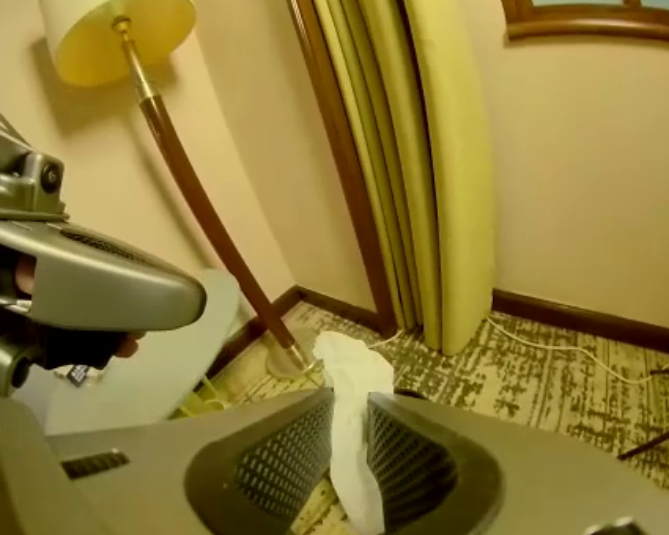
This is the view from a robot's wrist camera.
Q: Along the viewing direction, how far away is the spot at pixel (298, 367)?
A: 902 mm
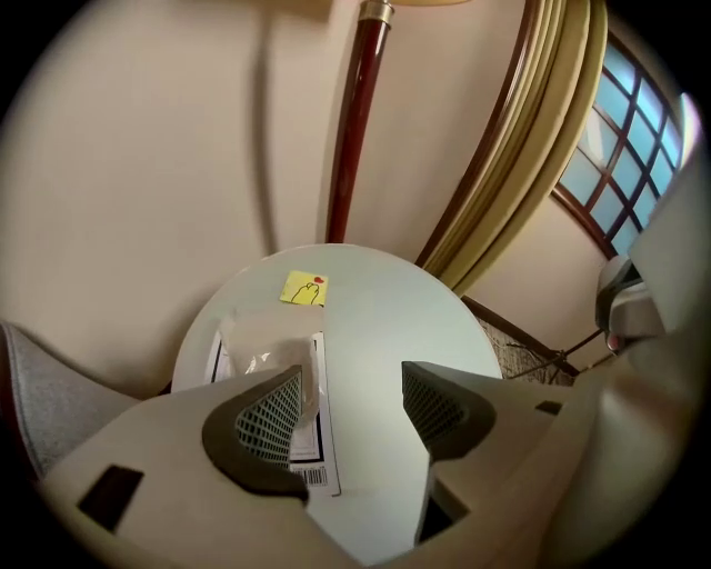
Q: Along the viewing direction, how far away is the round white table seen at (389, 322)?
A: 254 mm
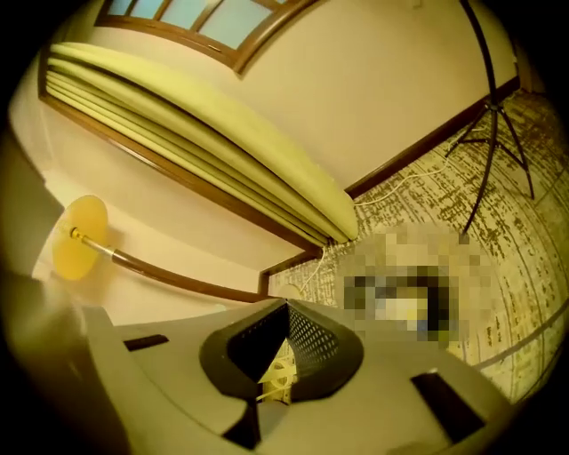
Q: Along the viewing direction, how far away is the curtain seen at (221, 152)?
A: 371 mm
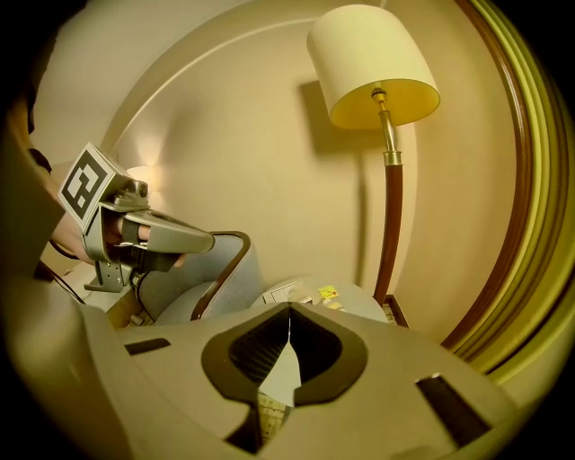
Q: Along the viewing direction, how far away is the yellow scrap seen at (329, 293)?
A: 513 mm
